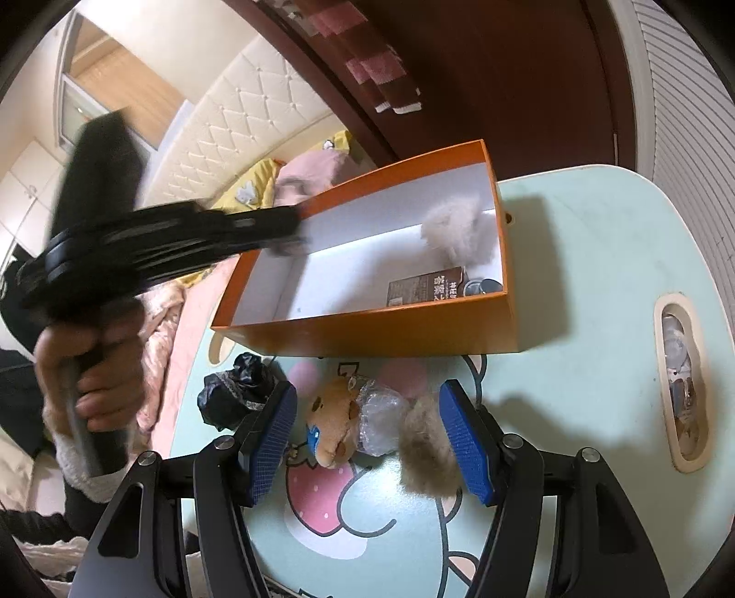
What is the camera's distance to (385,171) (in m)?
0.203

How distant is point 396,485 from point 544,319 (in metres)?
0.138

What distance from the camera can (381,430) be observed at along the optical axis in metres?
0.140

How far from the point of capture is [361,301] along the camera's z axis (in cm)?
24.2

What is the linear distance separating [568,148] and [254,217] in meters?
0.834

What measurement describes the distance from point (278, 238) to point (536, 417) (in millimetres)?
167

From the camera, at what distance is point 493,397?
14.7cm

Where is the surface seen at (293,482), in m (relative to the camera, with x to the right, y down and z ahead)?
(-0.057, 0.133, 0.188)

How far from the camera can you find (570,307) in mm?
143

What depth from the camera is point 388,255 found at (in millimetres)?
250

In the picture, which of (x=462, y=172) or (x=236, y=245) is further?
(x=462, y=172)

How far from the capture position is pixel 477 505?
0.119m

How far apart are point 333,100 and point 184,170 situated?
819 mm

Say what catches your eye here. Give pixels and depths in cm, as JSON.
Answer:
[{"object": "pale green table", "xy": [597, 275], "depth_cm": 13.9}, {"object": "brown packet", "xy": [426, 287], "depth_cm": 18.6}, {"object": "beige pompom", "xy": [454, 226], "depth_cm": 19.1}, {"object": "plush hamster", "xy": [331, 422], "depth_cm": 15.3}, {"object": "fur tuft", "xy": [426, 455], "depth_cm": 11.7}]

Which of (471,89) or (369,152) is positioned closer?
(471,89)

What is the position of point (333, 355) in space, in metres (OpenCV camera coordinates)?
(-0.026, 0.035, 0.225)

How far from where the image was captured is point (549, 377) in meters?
0.133

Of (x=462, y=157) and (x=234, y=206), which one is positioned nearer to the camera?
(x=462, y=157)
